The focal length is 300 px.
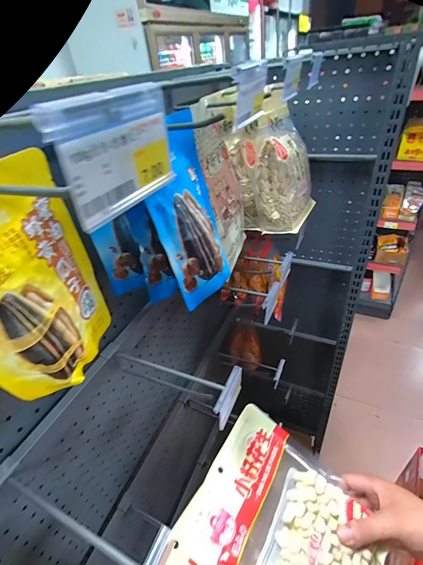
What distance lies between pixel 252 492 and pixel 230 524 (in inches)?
1.71

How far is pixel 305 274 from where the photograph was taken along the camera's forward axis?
916 mm

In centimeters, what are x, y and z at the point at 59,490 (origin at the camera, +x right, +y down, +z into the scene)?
(-21.2, 29.0, 41.8)

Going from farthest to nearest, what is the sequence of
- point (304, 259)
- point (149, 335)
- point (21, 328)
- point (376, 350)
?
1. point (376, 350)
2. point (304, 259)
3. point (149, 335)
4. point (21, 328)

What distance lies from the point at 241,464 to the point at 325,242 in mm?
635

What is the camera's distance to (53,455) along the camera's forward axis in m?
0.40

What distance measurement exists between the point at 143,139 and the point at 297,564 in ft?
1.50

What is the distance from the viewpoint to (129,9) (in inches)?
65.47

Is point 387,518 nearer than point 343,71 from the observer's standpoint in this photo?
Yes

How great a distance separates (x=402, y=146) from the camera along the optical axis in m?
1.33

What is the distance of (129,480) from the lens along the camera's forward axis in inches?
23.11

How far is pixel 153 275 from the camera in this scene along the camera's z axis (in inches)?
14.10

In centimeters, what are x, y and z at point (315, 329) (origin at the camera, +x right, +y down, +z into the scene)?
(35.3, 16.0, 101.3)

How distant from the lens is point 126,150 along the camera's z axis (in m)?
0.12

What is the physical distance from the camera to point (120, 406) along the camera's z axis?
0.52m

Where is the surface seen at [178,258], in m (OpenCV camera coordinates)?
(-0.036, -0.027, 0.334)

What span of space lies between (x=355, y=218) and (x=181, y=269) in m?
0.60

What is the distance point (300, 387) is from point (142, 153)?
47.76 inches

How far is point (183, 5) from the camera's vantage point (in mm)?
1948

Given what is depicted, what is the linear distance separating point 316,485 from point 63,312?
37.6 centimetres

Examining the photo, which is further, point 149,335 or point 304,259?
point 304,259

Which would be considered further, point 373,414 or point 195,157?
point 373,414

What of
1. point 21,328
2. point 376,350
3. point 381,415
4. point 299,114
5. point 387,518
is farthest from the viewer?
point 376,350
